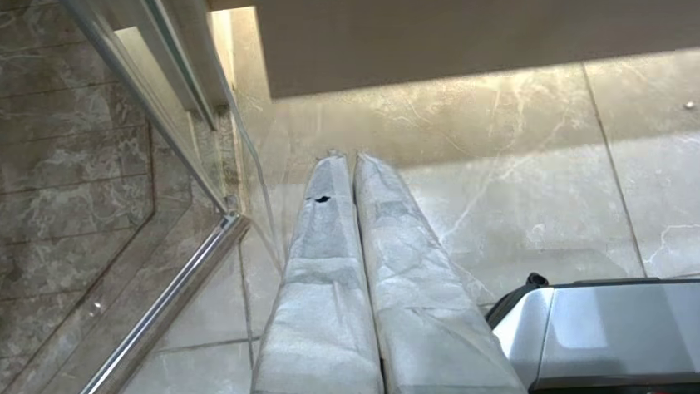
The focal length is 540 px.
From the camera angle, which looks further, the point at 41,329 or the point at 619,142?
the point at 619,142

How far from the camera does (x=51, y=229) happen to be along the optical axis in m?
0.754

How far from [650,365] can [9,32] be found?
99.9 cm

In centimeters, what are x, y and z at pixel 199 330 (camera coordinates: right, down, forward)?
(-22.0, 19.3, 75.8)

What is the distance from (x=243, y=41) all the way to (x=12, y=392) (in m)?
0.626

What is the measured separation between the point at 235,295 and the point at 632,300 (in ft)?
1.635

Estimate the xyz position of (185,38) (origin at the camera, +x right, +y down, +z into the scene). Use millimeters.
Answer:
(-191, -182, 609)

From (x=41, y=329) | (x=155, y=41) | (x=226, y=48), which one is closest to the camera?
(x=155, y=41)

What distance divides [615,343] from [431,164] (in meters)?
0.383

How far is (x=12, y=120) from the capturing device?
2.620 feet

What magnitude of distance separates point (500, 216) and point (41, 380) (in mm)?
698

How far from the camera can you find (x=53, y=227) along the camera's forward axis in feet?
2.479

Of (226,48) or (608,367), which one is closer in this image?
(608,367)

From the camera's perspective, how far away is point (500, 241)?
2.733 ft

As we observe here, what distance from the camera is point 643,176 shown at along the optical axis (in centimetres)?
87.8

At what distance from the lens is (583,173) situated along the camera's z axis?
872 millimetres

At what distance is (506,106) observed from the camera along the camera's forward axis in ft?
2.925

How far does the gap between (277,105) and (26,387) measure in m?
0.544

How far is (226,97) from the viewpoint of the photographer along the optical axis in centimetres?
79.3

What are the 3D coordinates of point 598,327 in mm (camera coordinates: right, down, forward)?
(244, 131, 559)

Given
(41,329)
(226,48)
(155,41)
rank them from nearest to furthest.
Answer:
(155,41)
(41,329)
(226,48)

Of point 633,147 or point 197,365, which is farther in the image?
point 633,147

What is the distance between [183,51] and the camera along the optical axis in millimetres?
608
